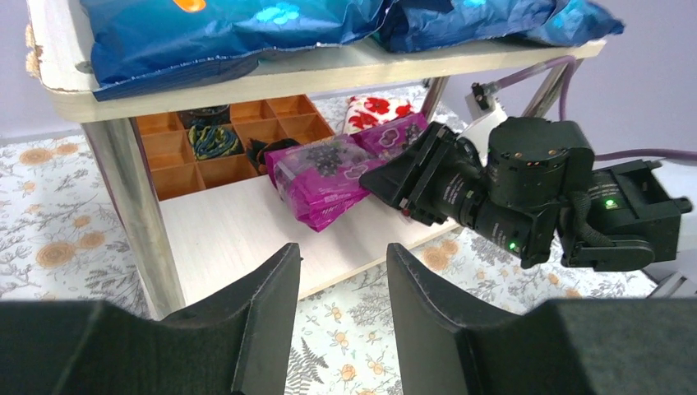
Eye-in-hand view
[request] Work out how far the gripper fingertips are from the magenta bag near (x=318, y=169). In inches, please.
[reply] ~12.2 inches
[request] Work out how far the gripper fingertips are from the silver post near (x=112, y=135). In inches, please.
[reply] ~5.2 inches
